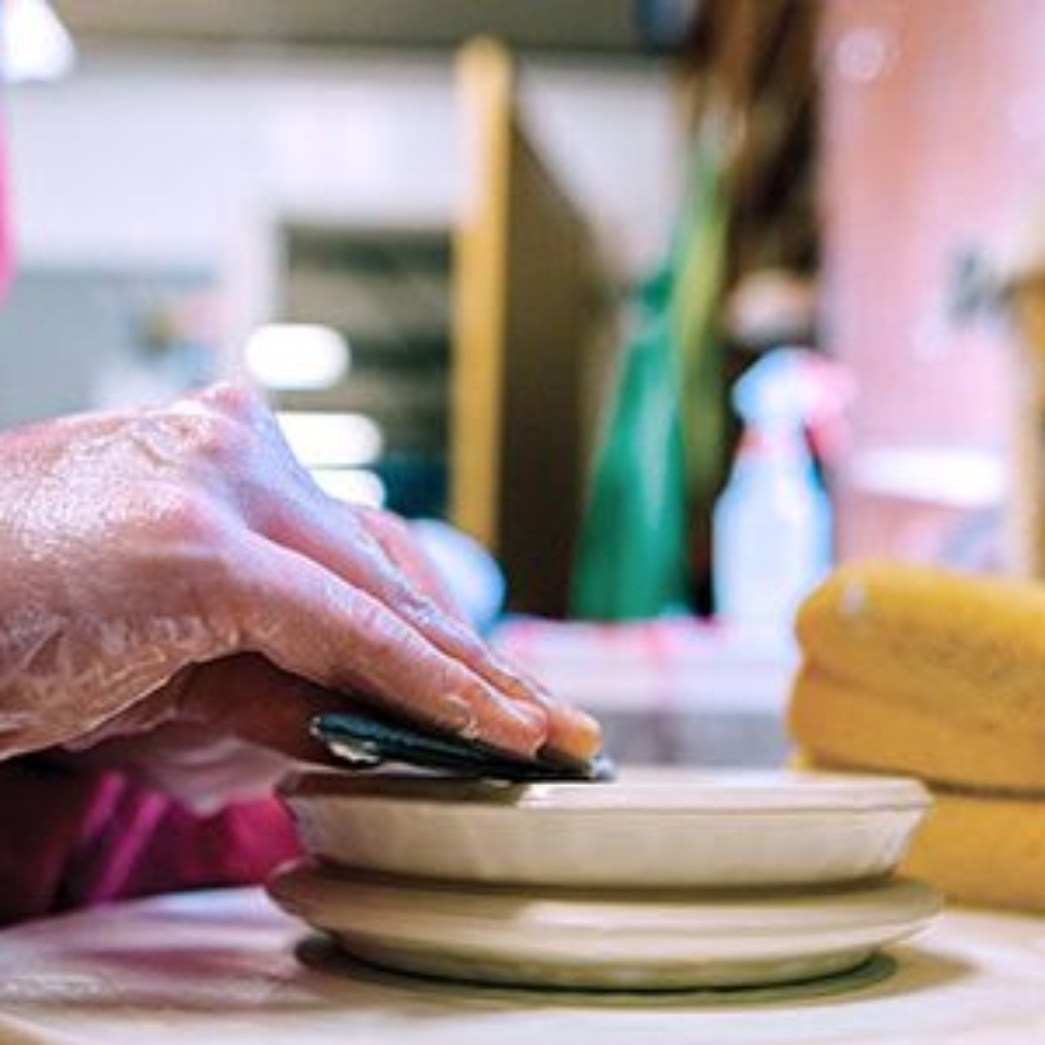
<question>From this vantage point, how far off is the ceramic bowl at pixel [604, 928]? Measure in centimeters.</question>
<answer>Around 65.2 centimeters</answer>
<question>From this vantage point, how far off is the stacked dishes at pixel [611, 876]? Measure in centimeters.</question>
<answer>Around 66.4 centimeters</answer>
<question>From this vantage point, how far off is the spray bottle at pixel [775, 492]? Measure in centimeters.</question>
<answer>Around 204.1 centimeters</answer>
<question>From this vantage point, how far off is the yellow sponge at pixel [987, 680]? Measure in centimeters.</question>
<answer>Around 82.1 centimeters</answer>
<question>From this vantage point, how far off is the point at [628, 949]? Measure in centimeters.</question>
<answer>Around 65.2 centimeters</answer>
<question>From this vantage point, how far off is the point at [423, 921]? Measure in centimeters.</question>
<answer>Around 65.8 centimeters</answer>
